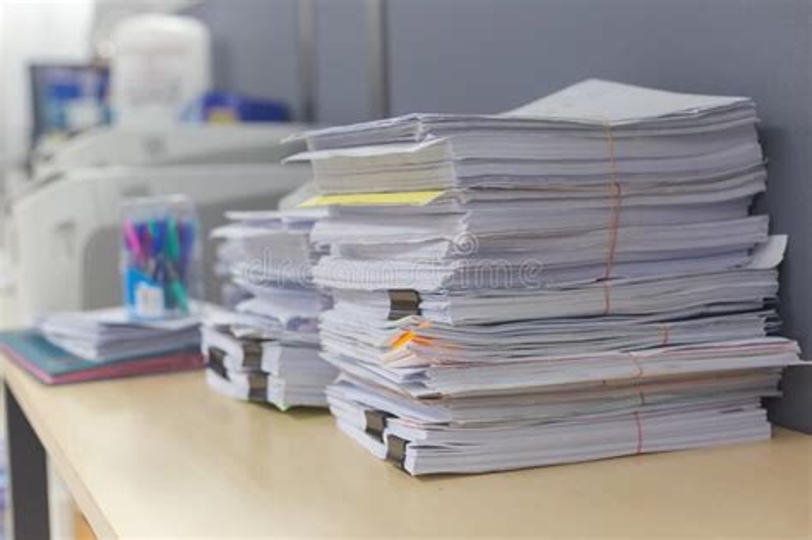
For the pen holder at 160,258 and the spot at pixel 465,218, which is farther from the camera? The pen holder at 160,258.
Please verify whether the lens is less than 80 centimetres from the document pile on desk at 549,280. No.
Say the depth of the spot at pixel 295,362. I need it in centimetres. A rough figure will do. Around 137 centimetres.
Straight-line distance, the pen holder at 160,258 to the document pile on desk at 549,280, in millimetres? Around 580 millimetres.
